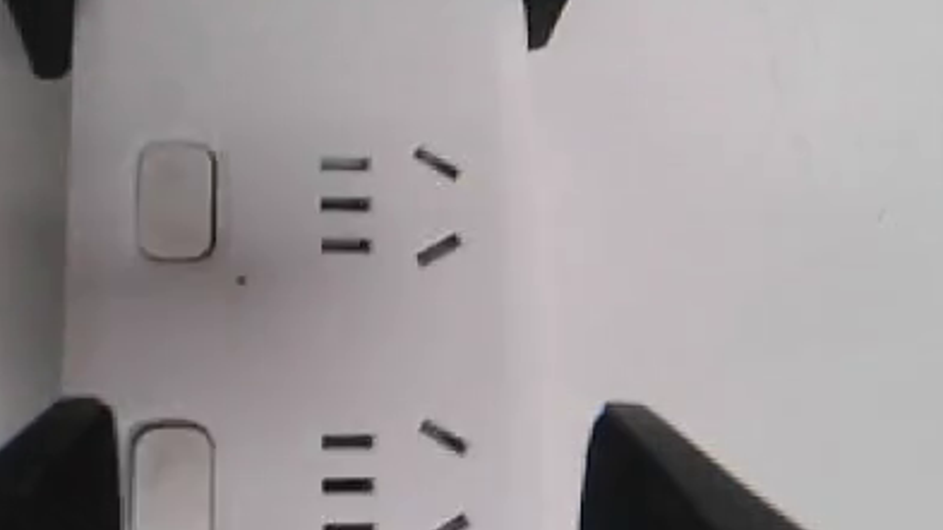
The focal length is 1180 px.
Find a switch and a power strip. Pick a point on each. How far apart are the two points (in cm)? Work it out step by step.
Switch: pixel (178, 171), depth ~ 17.4 cm
Power strip: pixel (296, 332), depth ~ 17.2 cm
Gap in the image plane ~ 2.9 cm
Depth gap = 17.4 - 17.2 = 0.2 cm
Distance = sqrt(gap in the image plane**2 + depth gap**2) = sqrt(2.9**2 + 0.2**2) = 2.9 cm
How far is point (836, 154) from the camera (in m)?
0.22
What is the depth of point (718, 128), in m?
0.22
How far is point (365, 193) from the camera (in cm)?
17.7
